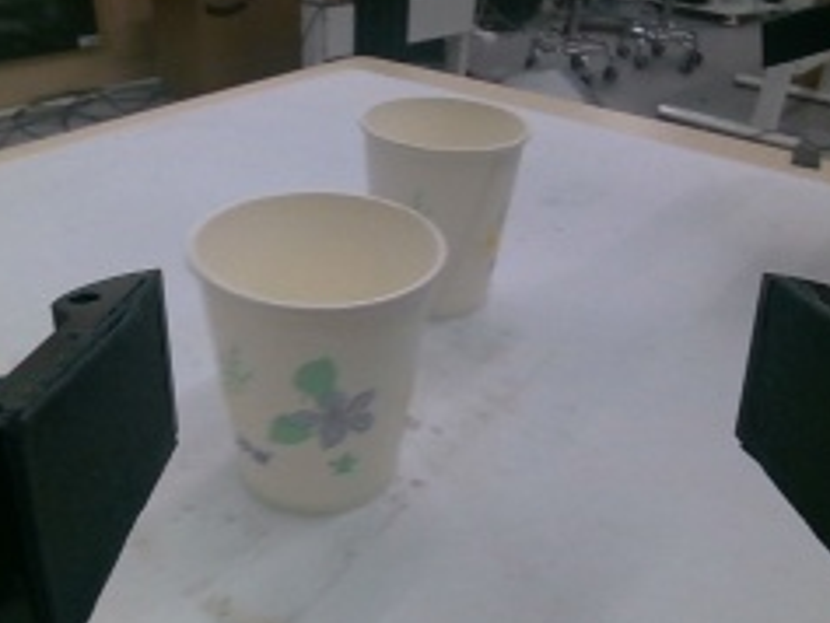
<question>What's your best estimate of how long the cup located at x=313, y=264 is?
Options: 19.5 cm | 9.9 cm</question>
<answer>9.9 cm</answer>
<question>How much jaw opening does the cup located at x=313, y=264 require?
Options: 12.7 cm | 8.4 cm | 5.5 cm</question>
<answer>5.5 cm</answer>
